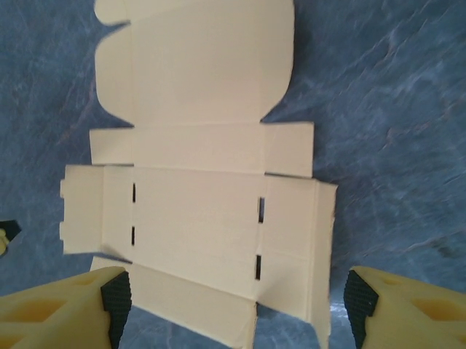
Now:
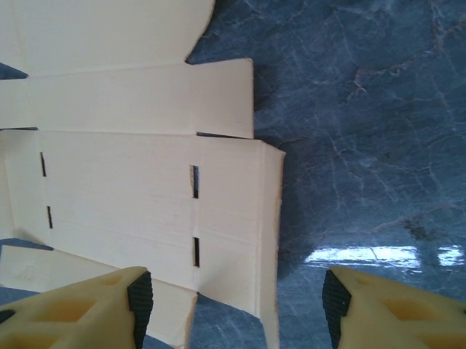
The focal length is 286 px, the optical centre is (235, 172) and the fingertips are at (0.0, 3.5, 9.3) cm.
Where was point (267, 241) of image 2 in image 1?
[319, 258]
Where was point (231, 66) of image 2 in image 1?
[297, 126]
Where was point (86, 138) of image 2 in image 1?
[173, 174]
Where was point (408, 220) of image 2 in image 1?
[435, 241]
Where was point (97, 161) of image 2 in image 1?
[180, 191]
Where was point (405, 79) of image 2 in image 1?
[425, 136]
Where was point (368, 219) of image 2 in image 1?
[402, 240]
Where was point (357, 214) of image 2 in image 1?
[393, 236]
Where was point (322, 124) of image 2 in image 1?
[364, 167]
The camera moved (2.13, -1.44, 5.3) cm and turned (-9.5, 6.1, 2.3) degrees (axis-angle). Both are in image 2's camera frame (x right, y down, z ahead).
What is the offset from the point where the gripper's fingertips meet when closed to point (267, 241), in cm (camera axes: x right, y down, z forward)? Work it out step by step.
Match in image 1: (319, 258)
Lens distortion: small
Without the rotation = (319, 258) rotated by (9.5, -6.1, -2.3) degrees = (287, 204)
Parallax in y = 204 - 241 = -37 px
Pixels from centre = 204 - 172 = 32 px
Depth = (focal length * move down - pixels from centre * move ahead) / parallax = (286 * (-1.44) - 32 * 5.3) / (-37) = (-411.84 - 169.6) / (-37) = -581.44 / (-37) = 15.7 cm
Right of the camera = (x - centre x) * depth / focal length = (267 - 235) * 15.7 / 286 = 1.8 cm
Down from the camera = (y - centre y) * depth / focal length = (241 - 172) * 15.7 / 286 = 3.8 cm
From the fingertips = (right, down, depth) - fingertips = (1.8, 3.8, 15.7) - (0.0, 3.5, 9.3) = (1.8, 0.3, 6.4) cm
Is that point where the fingertips would close? no
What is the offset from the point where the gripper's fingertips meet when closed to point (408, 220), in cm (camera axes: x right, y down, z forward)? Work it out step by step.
Match in image 1: (435, 241)
Lens distortion: small
Without the rotation = (435, 241) rotated by (9.5, -6.1, -2.3) degrees = (390, 183)
Parallax in y = 183 - 220 = -37 px
Pixels from centre = 183 - 172 = 11 px
Depth = (focal length * move down - pixels from centre * move ahead) / parallax = (286 * (-1.44) - 11 * 5.3) / (-37) = (-411.84 - 58.3) / (-37) = -470.14 / (-37) = 12.7 cm
Right of the camera = (x - centre x) * depth / focal length = (408 - 235) * 12.7 / 286 = 7.7 cm
Down from the camera = (y - centre y) * depth / focal length = (220 - 172) * 12.7 / 286 = 2.1 cm
From the fingertips = (right, down, depth) - fingertips = (7.7, 2.1, 12.7) - (0.0, 3.5, 9.3) = (7.7, -1.4, 3.4) cm
Is that point where the fingertips would close? no
